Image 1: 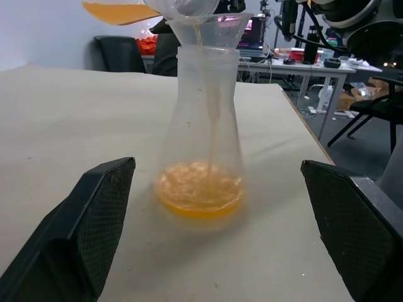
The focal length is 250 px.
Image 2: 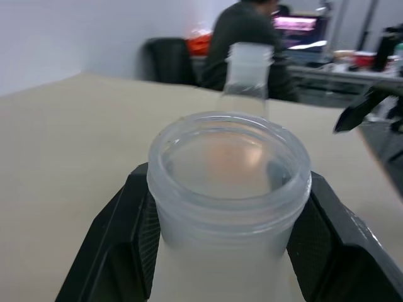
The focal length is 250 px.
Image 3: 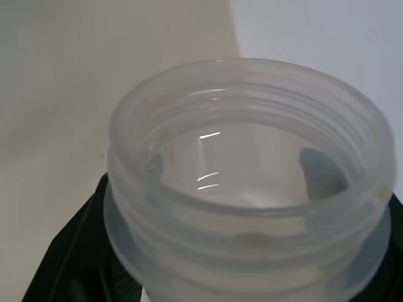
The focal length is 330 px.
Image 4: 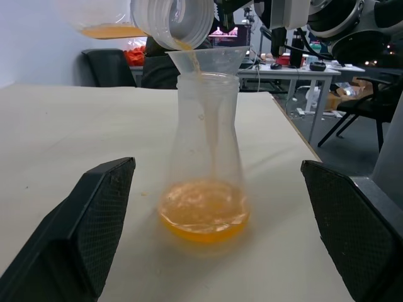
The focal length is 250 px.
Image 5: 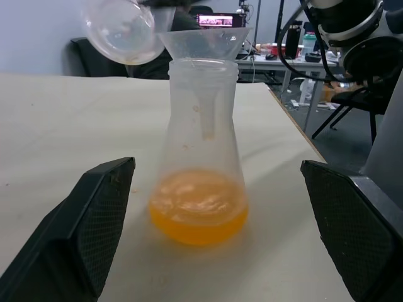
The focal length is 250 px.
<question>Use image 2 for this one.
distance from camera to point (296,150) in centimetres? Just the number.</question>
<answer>7.4</answer>
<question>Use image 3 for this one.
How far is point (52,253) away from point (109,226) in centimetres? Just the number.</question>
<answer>1.1</answer>
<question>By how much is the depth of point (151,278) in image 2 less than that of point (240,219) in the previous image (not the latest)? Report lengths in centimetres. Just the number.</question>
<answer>15.2</answer>
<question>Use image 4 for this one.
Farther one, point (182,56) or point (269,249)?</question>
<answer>point (269,249)</answer>
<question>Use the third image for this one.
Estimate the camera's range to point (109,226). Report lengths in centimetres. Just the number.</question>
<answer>6.8</answer>
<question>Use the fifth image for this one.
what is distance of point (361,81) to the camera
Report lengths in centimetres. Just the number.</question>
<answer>33.9</answer>
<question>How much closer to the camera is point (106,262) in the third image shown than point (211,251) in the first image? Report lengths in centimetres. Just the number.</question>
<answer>12.2</answer>
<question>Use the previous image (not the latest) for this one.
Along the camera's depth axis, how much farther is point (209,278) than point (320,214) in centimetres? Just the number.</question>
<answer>9.3</answer>
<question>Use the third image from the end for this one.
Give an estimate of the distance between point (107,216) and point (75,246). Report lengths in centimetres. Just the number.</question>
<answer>0.8</answer>
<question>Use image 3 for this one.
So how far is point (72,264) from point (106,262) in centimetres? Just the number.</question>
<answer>0.6</answer>
